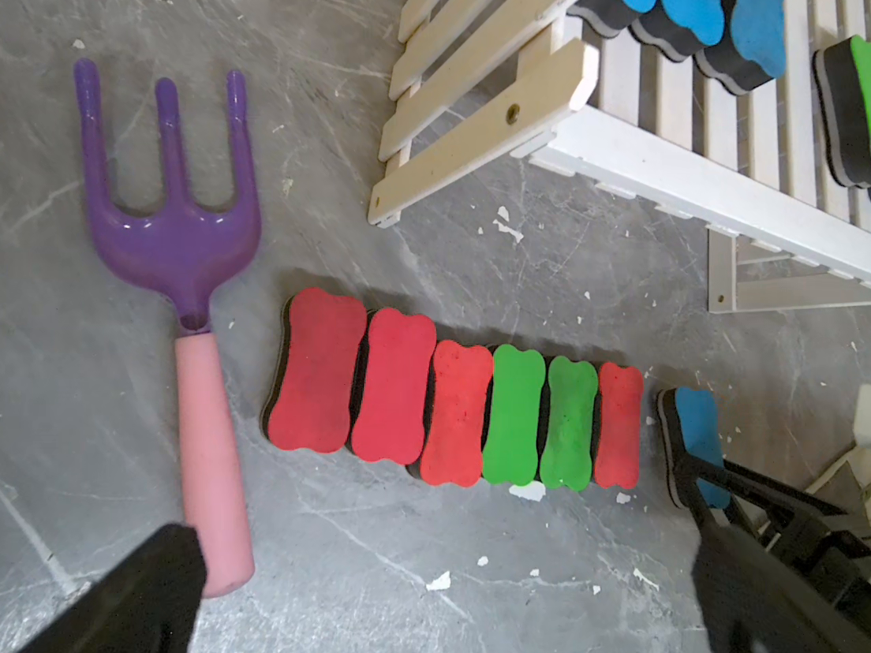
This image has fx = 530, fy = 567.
- Is it a move to the right to line the TCP up with the fork located at (171,225)? Return a boolean.
- false
- Along the approach axis only, how far from the fingertips to the fork located at (171,225), in mm?
- roughly 160 mm
